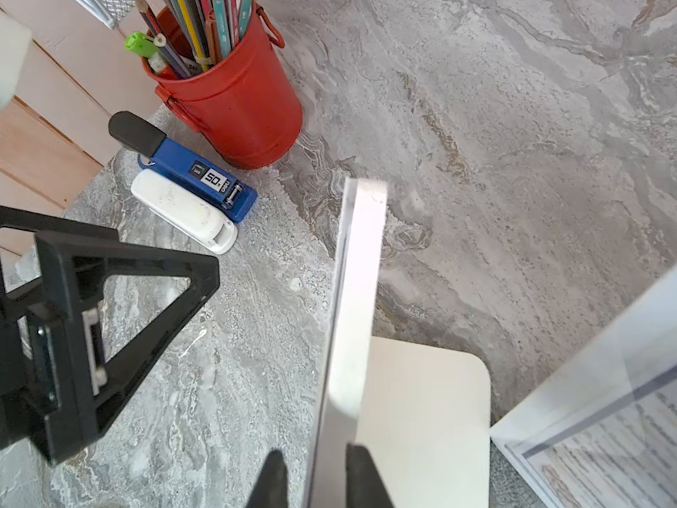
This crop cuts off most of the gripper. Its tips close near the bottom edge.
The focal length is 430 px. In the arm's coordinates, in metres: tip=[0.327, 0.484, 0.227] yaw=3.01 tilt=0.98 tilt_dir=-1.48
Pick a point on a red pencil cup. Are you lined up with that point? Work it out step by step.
Red pencil cup: at (239, 104)
Going straight down, the gripper lands at: (343, 477)
Offset right in the image ≈ -0.114 m
Offset up in the image ≈ 0.239 m
Image right, in the arm's axes = (cos(yaw), sin(yaw)) = (cos(3.01), sin(3.01)) = (-0.991, 0.131)
Image up, in the arm's axes = (-sin(yaw), cos(yaw)) = (-0.131, -0.991)
Move = offset right × image right + offset up × image up = -0.114 × (-0.991, 0.131) + 0.239 × (-0.131, -0.991) = (0.082, -0.252) m
Target = tip + move = (0.327, 0.484) + (0.082, -0.252) = (0.409, 0.232) m
Length of the move = √(0.082² + (-0.252)²) = 0.265 m
Lined up (within 0.02 m)? 0.265 ≥ 0.02, so no
